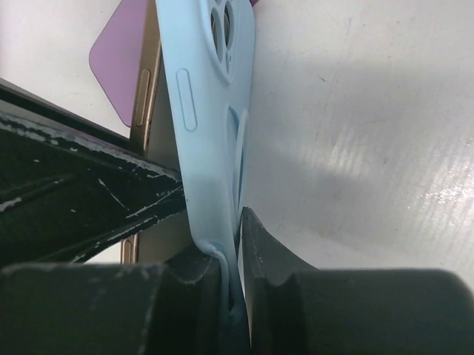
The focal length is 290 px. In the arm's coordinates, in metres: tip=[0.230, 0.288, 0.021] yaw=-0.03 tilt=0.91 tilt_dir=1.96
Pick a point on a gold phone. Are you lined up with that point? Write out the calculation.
Gold phone: pixel (152, 132)
Going straight down, the gripper lands at: (245, 210)
Gap right in the picture: about -0.016 m
Gap up in the picture: about 0.040 m
Picture right, in the arm's axes = (cos(yaw), sin(yaw)) = (cos(-0.03), sin(-0.03)) = (1.000, -0.030)
Picture up, in the arm's axes = (-sin(yaw), cos(yaw)) = (0.030, 1.000)
Move = gap right * picture right + gap up * picture up = -0.016 * (1.000, -0.030) + 0.040 * (0.030, 1.000) = (-0.015, 0.040) m
Target = tip + move = (0.230, 0.288) + (-0.015, 0.040) = (0.215, 0.328) m
Distance to move = sqrt((-0.015)^2 + 0.040^2) = 0.043 m
Lined up (within 0.02 m)? 0.043 >= 0.02, so no
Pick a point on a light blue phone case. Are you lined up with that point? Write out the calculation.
Light blue phone case: pixel (200, 107)
Going straight down, the gripper lands at: (245, 210)
Gap right in the picture: about 0.023 m, ignoring height (the point only appears left of the landing spot because of the viewpoint)
Gap up in the picture: about 0.043 m
Picture right, in the arm's axes = (cos(yaw), sin(yaw)) = (cos(-0.03), sin(-0.03)) = (1.000, -0.030)
Picture up, in the arm's axes = (-sin(yaw), cos(yaw)) = (0.030, 1.000)
Move = gap right * picture right + gap up * picture up = 0.023 * (1.000, -0.030) + 0.043 * (0.030, 1.000) = (0.024, 0.042) m
Target = tip + move = (0.230, 0.288) + (0.024, 0.042) = (0.254, 0.330) m
Distance to move = sqrt(0.024^2 + 0.042^2) = 0.048 m
Lined up (within 0.02 m)? 0.048 >= 0.02, so no
